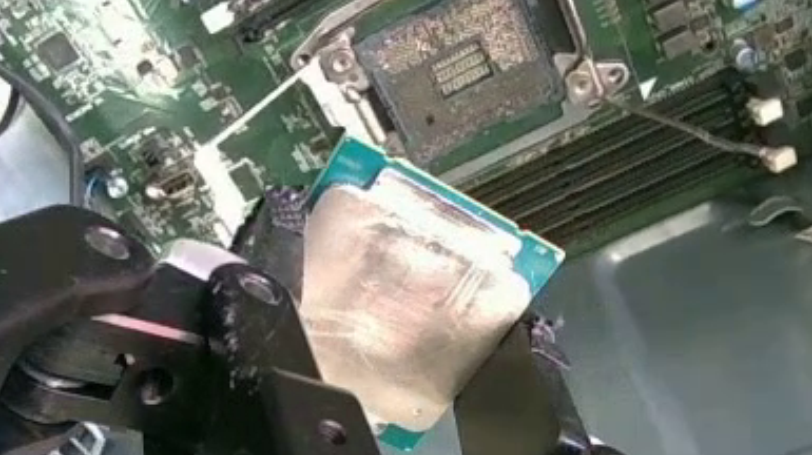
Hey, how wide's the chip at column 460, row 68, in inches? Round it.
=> roughly 2 in
